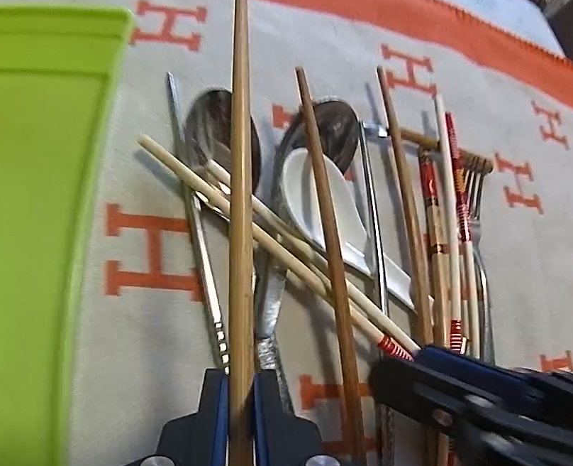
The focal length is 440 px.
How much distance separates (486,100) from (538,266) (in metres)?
0.14

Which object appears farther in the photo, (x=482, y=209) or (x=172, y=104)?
(x=482, y=209)

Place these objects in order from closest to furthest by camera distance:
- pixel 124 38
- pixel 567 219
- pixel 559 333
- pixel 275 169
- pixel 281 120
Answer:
pixel 124 38, pixel 275 169, pixel 281 120, pixel 559 333, pixel 567 219

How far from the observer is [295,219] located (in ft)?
0.66

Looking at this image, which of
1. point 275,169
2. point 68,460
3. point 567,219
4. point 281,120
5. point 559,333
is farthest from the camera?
point 567,219

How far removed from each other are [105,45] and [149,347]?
0.505 ft

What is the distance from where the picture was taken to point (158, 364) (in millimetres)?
179

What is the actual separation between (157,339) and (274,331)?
5.5 centimetres

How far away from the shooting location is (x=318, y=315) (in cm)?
21.1

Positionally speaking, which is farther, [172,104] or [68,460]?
[172,104]

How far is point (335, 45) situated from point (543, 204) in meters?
0.20

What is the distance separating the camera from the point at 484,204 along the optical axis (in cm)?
27.8

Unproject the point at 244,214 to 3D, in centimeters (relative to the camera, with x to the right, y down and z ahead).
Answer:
(-1.3, -0.6, 13.0)

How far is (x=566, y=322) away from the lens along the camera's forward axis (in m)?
0.27

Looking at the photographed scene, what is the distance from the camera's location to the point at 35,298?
0.17 m

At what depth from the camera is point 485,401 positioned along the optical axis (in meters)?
0.12

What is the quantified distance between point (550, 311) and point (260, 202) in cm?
22.5

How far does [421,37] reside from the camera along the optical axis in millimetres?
327

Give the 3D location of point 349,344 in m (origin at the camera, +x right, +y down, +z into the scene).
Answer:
(0.029, 0.050, 0.191)

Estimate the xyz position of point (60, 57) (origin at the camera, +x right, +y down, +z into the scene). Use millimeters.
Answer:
(-119, -97, 199)

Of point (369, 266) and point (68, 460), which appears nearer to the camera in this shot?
point (68, 460)

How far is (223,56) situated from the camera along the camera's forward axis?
0.25 m

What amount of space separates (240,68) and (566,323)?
286mm
